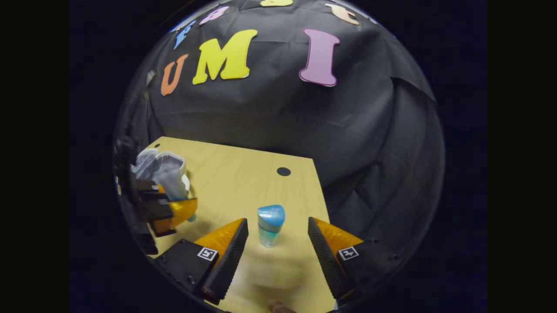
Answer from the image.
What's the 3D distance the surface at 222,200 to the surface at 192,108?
58.3 centimeters

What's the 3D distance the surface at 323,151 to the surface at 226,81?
62.4 centimeters

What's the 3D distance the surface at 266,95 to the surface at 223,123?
26.3 centimeters

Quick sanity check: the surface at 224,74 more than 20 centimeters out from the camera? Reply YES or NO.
YES

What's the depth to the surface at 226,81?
51.3 centimeters

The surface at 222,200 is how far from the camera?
41.7 centimeters

